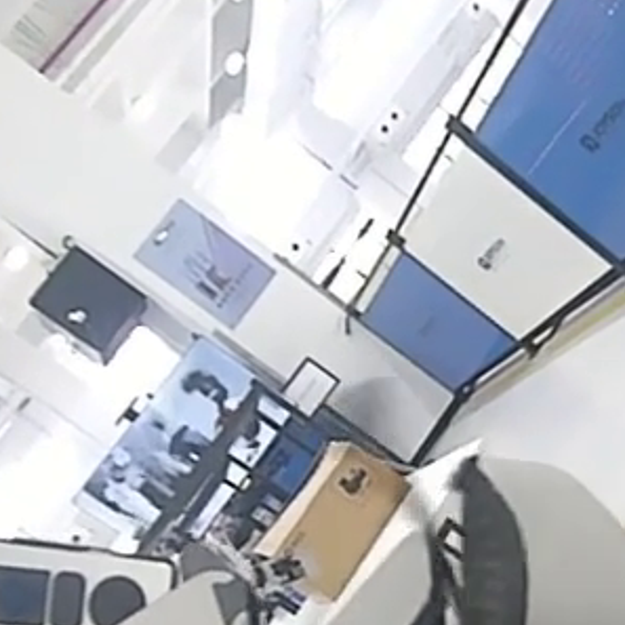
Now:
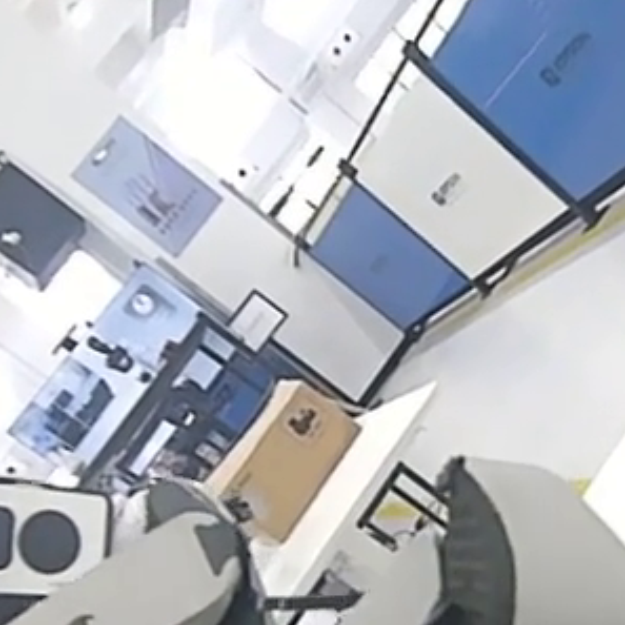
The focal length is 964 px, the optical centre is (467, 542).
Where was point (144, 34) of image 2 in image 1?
[202, 122]
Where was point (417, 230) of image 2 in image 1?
[464, 294]
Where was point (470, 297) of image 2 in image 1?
[517, 358]
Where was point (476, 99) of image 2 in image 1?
[519, 168]
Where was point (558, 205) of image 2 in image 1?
[602, 264]
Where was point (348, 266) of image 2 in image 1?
[397, 331]
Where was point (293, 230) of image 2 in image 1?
[344, 299]
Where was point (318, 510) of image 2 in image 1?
[369, 567]
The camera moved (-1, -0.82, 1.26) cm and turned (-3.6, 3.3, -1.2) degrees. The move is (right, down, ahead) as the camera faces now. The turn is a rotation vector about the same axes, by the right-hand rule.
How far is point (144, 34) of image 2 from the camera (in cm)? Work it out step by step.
Match in image 1: (202, 122)
Lens distortion: too large to triangulate
Depth ≈ 537.6 cm
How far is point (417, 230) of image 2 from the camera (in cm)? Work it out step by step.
Match in image 1: (464, 294)
Lens distortion: small
Corrected for the turn = (464, 294) rotated by (3.6, -3.3, 1.2) degrees = (414, 227)
Shift in x = 414 - 417 = -3 px, too small to triangulate
Depth ≈ 492.0 cm
